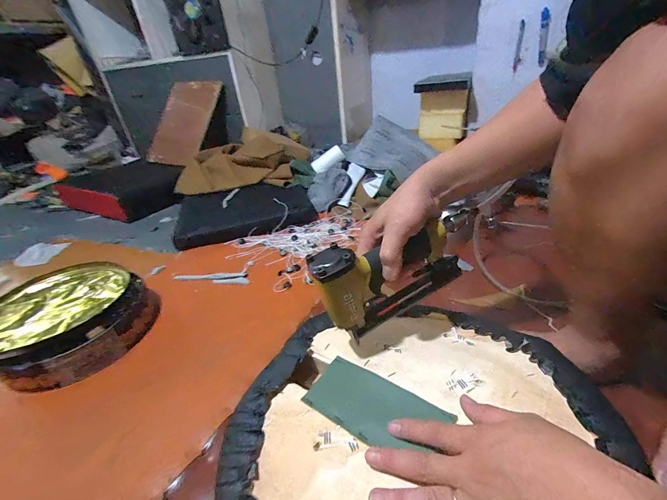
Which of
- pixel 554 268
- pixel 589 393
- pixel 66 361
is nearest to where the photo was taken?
pixel 589 393

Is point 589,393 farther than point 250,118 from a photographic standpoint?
No

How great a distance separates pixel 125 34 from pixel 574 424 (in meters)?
2.37

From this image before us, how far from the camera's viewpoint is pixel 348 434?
324 millimetres

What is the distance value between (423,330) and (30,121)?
2.29 meters

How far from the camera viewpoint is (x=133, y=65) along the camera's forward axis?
1.46 m

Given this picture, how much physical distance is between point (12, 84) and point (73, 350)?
6.094 feet

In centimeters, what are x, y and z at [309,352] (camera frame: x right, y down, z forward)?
(-3.3, 14.1, 42.5)

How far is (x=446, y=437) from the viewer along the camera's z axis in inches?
10.74

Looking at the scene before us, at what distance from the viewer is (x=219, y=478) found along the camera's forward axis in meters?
0.32

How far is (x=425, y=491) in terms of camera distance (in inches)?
9.90

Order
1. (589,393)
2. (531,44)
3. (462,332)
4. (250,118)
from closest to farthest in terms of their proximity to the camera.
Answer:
1. (589,393)
2. (462,332)
3. (531,44)
4. (250,118)

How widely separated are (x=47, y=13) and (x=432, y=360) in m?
2.28

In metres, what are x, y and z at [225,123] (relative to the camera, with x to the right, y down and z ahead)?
(-0.518, -0.608, 1.455)

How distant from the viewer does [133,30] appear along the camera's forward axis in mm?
1645

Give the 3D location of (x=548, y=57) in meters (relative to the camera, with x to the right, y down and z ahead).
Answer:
(0.625, -0.560, 0.862)

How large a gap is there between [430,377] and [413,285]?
4.52 inches

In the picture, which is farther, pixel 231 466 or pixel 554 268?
pixel 554 268

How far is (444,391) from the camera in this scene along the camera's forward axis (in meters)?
0.34

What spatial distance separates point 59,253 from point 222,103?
35.17 inches

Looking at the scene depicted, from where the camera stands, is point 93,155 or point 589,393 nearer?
point 589,393

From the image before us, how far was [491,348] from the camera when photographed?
397 mm

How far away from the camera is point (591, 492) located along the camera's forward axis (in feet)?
0.63
